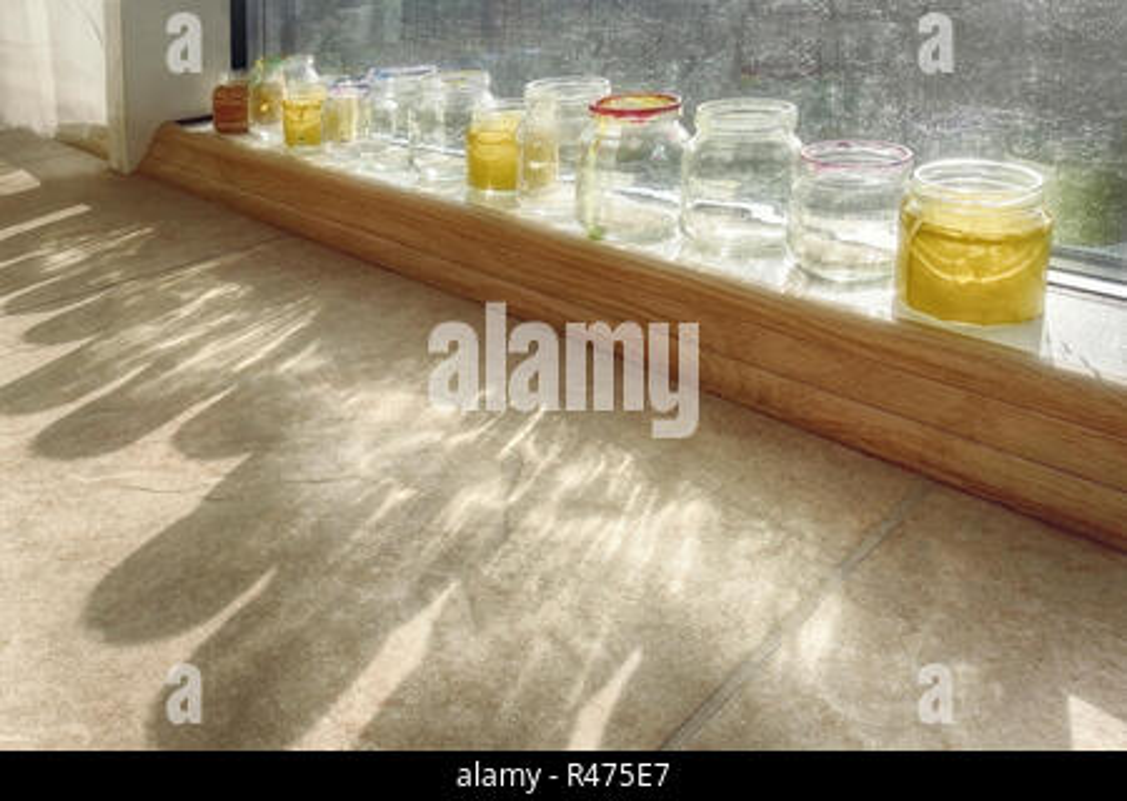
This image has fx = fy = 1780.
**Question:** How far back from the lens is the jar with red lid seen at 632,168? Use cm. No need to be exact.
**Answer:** 137

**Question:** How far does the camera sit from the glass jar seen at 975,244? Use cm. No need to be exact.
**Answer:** 117

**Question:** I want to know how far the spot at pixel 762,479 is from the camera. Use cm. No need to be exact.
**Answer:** 118

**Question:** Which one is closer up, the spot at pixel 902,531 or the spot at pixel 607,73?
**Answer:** spot at pixel 902,531

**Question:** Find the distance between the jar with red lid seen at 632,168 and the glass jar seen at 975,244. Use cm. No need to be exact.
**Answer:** 30

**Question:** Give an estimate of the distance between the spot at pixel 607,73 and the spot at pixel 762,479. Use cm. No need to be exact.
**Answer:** 48

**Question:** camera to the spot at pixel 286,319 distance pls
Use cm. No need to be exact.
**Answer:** 143

